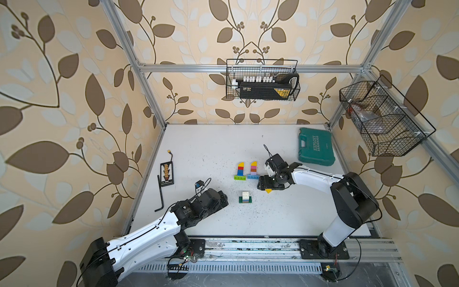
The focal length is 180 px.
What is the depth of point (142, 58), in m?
0.912
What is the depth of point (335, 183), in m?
0.503
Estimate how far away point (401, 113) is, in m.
0.696
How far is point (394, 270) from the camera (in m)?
0.711
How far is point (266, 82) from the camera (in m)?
0.847
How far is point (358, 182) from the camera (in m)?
0.493
